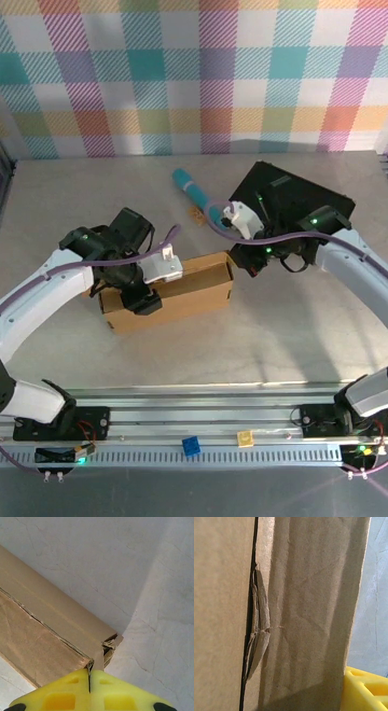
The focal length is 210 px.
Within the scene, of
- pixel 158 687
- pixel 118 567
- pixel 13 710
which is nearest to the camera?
pixel 13 710

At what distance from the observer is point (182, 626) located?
282 millimetres

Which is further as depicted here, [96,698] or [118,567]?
[118,567]

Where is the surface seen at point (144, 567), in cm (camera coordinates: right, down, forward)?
(6.8, -6.7, 29.9)

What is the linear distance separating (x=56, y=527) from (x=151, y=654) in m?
0.242

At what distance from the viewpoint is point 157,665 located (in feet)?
0.916

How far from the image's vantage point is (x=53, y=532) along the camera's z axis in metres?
0.324

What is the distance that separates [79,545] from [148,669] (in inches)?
8.10

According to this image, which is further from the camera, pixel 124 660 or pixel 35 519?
pixel 35 519

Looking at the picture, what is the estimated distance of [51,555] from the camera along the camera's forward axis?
0.318 meters

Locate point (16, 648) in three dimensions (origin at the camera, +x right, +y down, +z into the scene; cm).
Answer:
(-5.4, 2.3, 13.6)

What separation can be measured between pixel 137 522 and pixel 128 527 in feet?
0.053

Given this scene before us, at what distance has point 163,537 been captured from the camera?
11.89 inches

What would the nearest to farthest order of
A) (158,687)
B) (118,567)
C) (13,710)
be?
(13,710), (158,687), (118,567)

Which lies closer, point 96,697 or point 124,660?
point 96,697

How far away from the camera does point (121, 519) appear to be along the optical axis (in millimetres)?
313

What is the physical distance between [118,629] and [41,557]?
164mm

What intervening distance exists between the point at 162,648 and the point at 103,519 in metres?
0.212

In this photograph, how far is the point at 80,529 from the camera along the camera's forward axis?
319mm

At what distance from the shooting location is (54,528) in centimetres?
32.4

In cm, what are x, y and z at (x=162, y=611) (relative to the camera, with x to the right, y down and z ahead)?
(9.0, -0.3, 28.8)

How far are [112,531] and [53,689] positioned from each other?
0.286 metres

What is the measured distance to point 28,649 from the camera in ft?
0.434
